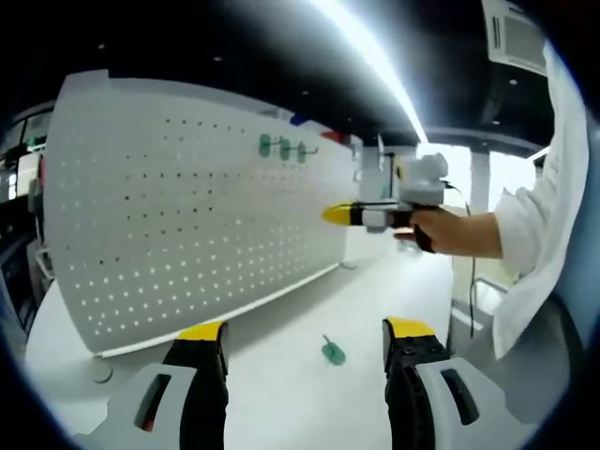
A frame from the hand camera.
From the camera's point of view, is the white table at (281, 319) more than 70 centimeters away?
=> Nope
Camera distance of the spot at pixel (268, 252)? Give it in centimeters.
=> Somewhere near 38.8 centimeters.
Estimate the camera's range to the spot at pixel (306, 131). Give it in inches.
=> Somewhere near 16.1 inches.
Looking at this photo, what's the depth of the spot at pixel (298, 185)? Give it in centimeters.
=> It's about 42.0 centimeters away.
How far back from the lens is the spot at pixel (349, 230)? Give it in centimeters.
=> About 119.6 centimeters.
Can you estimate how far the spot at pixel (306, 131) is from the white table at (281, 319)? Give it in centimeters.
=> About 39.5 centimeters apart.
